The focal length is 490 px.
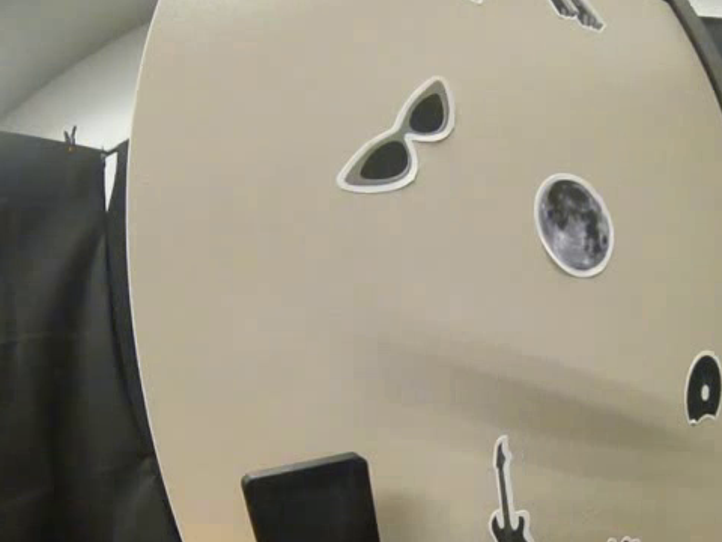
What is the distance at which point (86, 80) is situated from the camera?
1.309m

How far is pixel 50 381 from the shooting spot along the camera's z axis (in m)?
0.973

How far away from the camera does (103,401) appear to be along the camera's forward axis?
1.059 m

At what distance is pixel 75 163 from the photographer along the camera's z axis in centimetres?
120.0

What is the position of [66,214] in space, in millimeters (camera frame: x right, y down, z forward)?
(-772, -220, 1143)

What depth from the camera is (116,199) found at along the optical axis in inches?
48.88

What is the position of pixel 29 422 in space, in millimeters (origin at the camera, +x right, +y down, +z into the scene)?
(-769, 327, 890)

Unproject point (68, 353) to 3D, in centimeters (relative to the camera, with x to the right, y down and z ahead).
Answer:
(-71.5, 17.8, 103.8)

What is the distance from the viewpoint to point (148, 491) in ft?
3.342

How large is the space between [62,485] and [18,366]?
327mm

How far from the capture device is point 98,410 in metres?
1.042

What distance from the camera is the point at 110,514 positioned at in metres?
0.930

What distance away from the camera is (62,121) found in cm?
126.9
